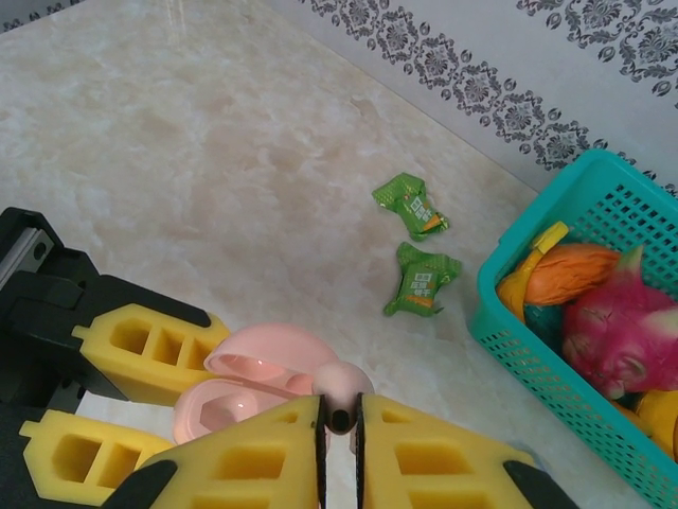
3D distance between the spot at pixel (403, 158) and the bench located at (211, 138) = 230 millimetres
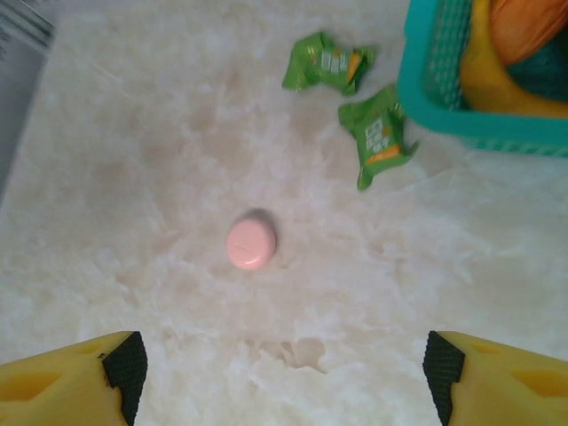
3D distance between the spot at pixel (92, 411) and the spot at pixel (283, 244) = 263 millimetres
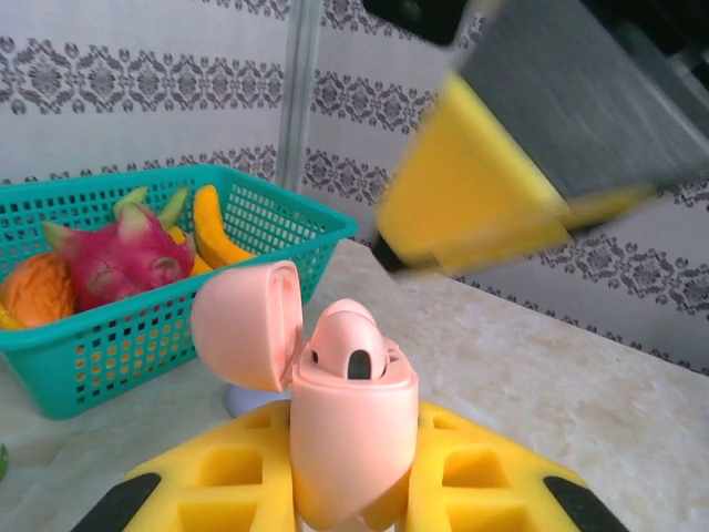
3D distance between the case located at (352, 432) and the spot at pixel (678, 469) = 443 millimetres
